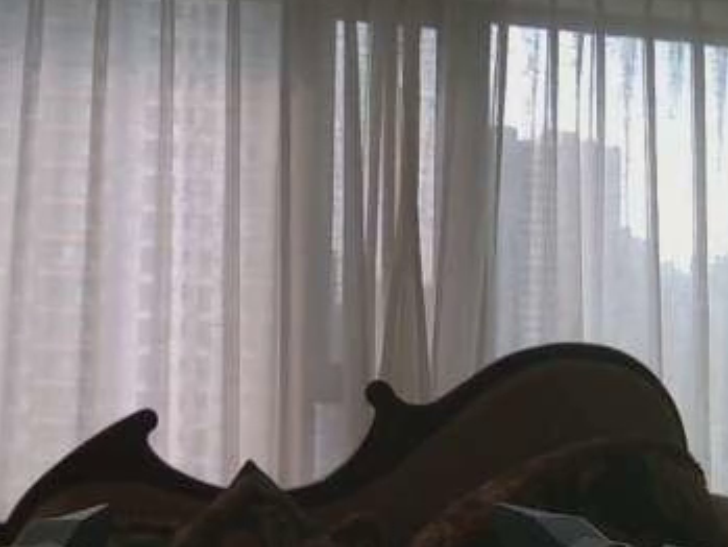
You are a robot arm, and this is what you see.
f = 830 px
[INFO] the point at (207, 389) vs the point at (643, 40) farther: the point at (643, 40)
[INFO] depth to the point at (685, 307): 2.87 m
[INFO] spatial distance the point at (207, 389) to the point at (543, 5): 1.68 m
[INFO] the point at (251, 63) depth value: 2.55 m
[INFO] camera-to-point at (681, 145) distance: 2.94 m
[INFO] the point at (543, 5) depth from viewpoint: 2.87 m
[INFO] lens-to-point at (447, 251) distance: 2.68 m
